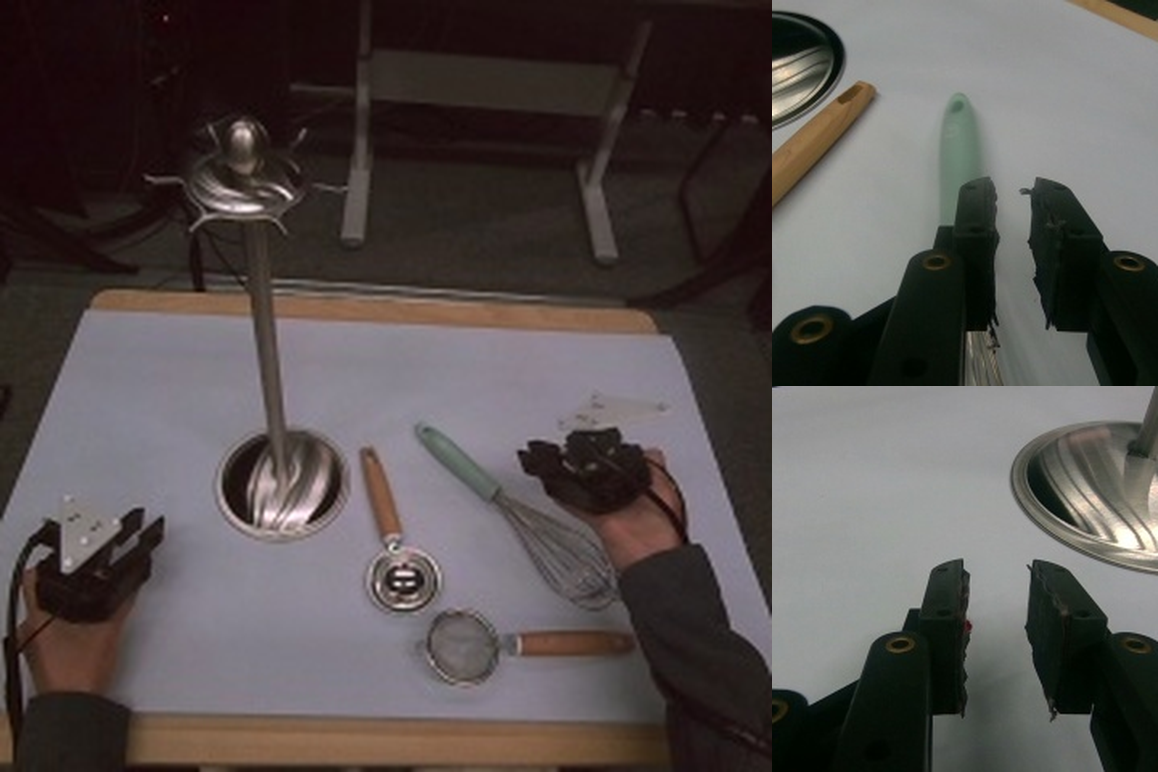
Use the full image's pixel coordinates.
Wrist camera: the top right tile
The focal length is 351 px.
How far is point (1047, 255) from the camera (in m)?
0.085
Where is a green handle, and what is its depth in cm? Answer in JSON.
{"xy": [958, 152], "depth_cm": 22.0}
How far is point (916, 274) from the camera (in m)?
0.071
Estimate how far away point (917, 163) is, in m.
0.229
